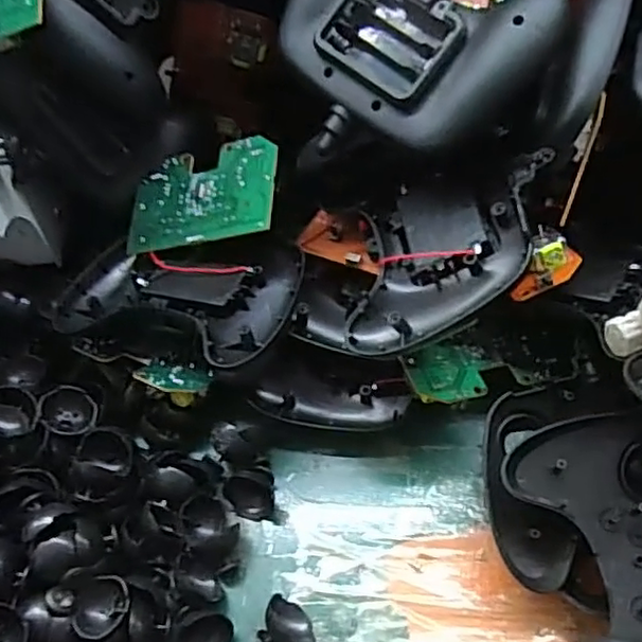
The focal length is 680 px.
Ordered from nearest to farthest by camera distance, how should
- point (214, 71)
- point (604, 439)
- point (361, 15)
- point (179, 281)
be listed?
point (604, 439) → point (361, 15) → point (179, 281) → point (214, 71)

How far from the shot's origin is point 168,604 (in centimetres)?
29.4

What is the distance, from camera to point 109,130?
39.6cm

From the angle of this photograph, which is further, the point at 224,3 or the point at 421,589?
the point at 224,3

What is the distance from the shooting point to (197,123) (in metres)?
0.430

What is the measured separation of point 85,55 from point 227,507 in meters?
0.240

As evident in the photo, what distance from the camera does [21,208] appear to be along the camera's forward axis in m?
0.395

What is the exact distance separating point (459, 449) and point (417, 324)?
8.0 centimetres

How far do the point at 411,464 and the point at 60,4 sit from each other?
28.1 centimetres

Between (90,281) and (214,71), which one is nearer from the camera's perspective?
(90,281)

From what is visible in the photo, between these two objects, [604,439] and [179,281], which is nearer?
[604,439]

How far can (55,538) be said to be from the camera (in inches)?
11.56

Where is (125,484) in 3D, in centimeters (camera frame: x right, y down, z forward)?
(-9.4, 8.0, 32.1)

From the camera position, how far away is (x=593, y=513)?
28.2 centimetres

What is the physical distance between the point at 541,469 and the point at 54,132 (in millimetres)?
302

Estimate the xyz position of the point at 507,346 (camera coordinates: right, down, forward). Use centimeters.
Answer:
(9.7, 1.5, 34.8)

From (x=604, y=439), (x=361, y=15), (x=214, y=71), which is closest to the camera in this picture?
(x=604, y=439)

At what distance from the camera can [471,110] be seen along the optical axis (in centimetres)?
30.5

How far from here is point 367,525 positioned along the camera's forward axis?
1.059 ft

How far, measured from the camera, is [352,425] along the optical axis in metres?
0.342

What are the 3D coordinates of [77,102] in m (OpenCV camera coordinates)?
(-0.127, -0.111, 0.381)

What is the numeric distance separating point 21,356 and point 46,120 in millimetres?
124

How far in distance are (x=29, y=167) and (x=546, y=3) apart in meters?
0.272
